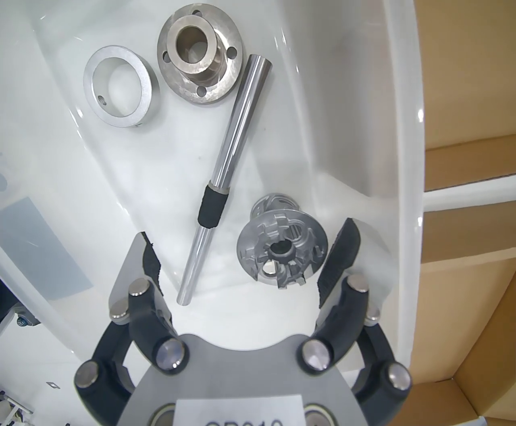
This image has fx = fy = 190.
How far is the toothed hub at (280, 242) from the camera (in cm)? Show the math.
Real size: about 5.0 cm
Endpoints: (251, 277), (306, 213)
Apparent size = sqrt((306 - 251)^2 + (277 - 213)^2) = 84 px
Depth = focal length * real size / apparent size = 190 * 5.0 / 84 = 11.3 cm
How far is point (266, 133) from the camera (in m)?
0.15
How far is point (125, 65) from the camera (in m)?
0.14
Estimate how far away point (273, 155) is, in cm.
15.8
